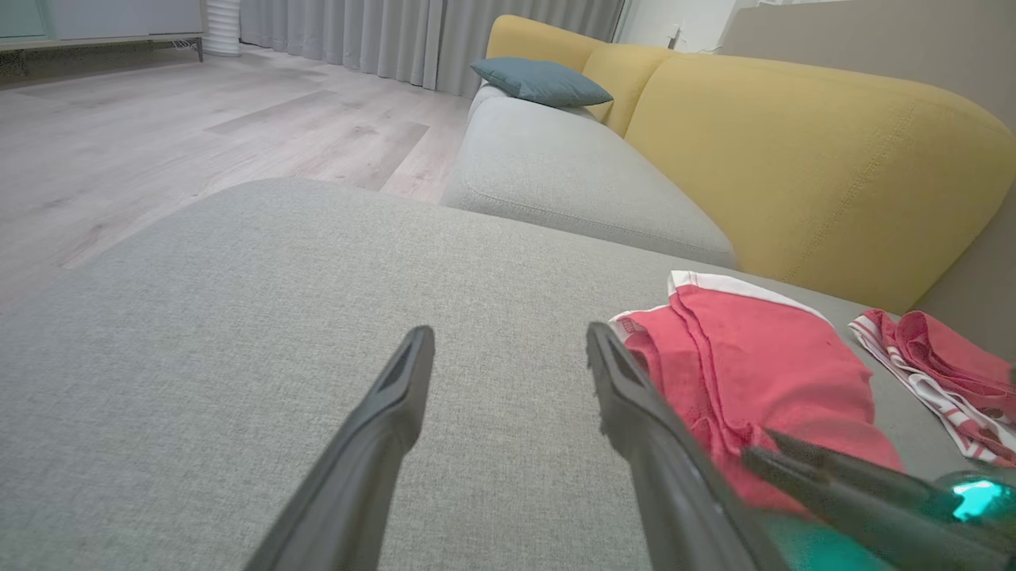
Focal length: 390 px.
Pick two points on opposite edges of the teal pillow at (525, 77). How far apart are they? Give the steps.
Physical size ≈ 65.7 cm
Opposite edges: (472, 64), (612, 99)
Apparent size = √((612 - 472)² + (99 - 64)²) = 144 px
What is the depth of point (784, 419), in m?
0.20
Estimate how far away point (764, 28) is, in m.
1.34
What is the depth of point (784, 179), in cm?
70.9
